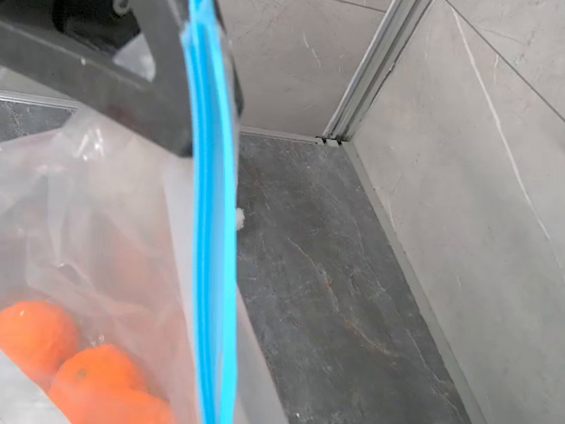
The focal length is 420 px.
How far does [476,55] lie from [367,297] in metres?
0.303

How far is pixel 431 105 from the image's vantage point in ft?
1.994

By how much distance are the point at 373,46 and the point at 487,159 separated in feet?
0.830

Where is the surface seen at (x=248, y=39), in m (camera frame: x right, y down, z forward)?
(-0.055, -0.233, 0.613)

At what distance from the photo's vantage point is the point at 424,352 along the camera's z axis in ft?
1.595

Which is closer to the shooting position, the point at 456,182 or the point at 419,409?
the point at 419,409

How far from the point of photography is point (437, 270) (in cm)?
56.1

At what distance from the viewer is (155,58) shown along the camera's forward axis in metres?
0.081

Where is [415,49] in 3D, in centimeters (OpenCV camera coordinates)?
(18.8, -22.0, 65.1)

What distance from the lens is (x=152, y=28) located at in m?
0.080

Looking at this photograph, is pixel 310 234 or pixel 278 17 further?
pixel 278 17

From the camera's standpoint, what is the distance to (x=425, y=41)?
633mm

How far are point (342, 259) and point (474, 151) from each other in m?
0.195

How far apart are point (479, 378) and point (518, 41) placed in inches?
13.66

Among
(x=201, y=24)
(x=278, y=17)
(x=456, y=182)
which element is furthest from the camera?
(x=278, y=17)

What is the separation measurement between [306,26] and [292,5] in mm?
38

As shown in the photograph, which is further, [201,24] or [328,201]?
[328,201]

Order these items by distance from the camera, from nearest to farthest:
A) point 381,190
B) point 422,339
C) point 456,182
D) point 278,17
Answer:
point 422,339
point 456,182
point 278,17
point 381,190

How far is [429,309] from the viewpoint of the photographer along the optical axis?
1.795 ft

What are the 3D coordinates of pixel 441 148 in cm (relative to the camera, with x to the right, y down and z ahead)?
(20.1, -7.6, 58.1)

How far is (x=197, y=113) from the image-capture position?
0.249 feet

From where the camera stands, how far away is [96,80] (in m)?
0.087

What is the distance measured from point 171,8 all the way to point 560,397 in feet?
1.558
